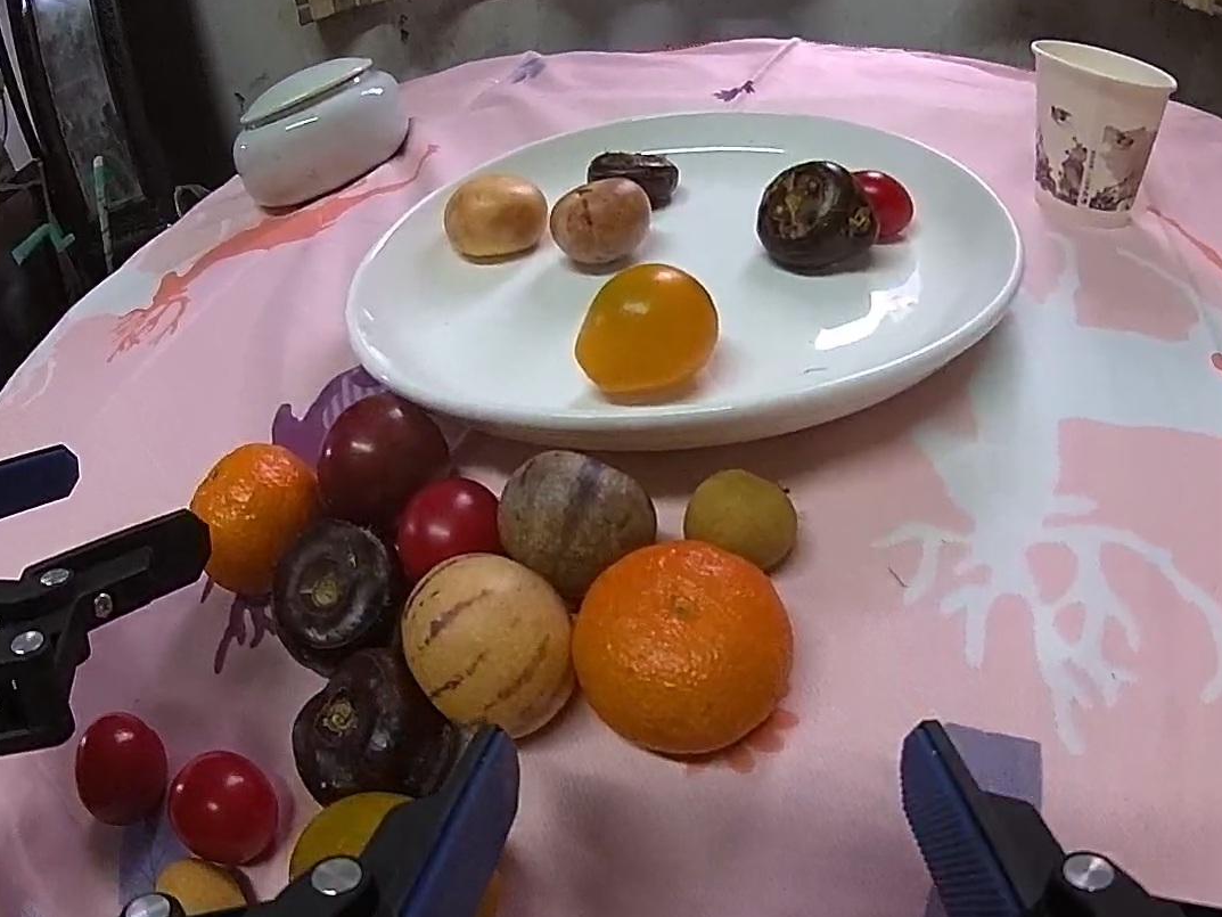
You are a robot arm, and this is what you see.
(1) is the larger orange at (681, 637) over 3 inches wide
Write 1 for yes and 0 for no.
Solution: 0
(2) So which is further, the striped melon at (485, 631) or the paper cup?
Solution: paper cup
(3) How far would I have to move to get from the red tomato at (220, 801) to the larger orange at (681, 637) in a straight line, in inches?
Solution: 4.6
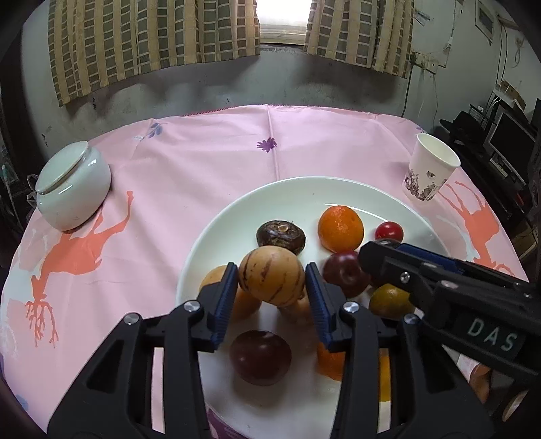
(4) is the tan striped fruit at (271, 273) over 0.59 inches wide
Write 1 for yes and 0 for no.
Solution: 1
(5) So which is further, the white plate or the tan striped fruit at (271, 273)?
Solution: white plate
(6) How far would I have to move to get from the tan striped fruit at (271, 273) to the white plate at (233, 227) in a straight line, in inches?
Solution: 3.5
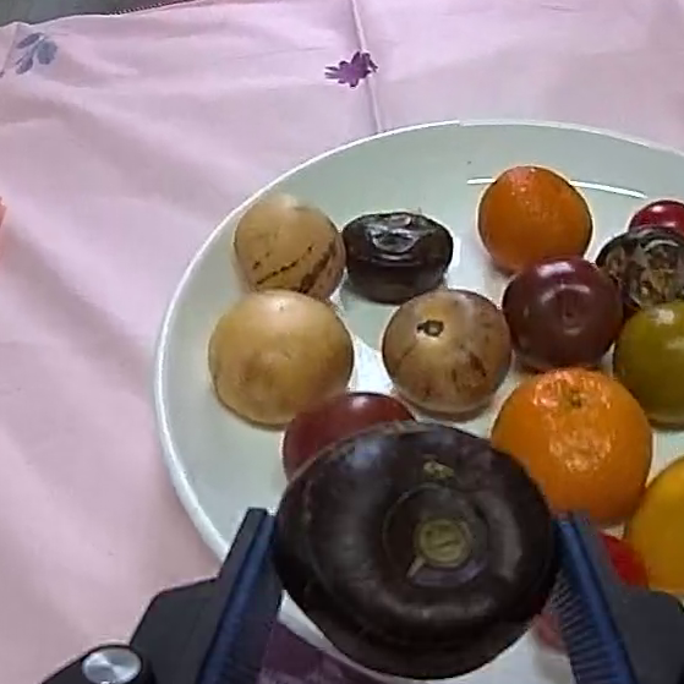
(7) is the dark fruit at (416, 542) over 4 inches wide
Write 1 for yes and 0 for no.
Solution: 0
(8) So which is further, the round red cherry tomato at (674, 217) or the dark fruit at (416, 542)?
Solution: round red cherry tomato
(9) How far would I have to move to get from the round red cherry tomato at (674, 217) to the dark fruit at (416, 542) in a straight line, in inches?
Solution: 8.5
